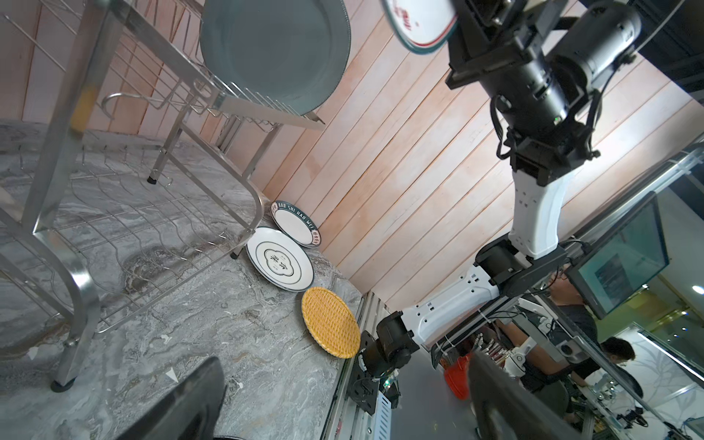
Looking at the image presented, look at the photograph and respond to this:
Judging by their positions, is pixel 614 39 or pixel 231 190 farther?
pixel 231 190

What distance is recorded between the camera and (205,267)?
17.94 inches

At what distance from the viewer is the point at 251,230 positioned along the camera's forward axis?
506mm

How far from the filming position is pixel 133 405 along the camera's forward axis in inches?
10.88

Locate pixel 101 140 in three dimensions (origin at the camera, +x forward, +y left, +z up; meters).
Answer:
(0.511, 0.505, 0.169)

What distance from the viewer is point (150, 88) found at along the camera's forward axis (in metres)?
0.583

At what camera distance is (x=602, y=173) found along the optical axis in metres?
0.674

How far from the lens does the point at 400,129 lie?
77.7cm

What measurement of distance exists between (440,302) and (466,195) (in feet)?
1.327

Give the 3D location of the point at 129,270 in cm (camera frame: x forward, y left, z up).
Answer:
(37.4, 32.7, -6.2)

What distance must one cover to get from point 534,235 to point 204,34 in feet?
1.931

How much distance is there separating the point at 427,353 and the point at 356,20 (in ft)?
3.342

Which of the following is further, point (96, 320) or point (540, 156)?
point (540, 156)

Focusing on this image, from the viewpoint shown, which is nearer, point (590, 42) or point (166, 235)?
point (590, 42)

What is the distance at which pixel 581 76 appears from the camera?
265 mm

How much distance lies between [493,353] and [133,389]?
887 mm

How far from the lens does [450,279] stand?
2.739ft
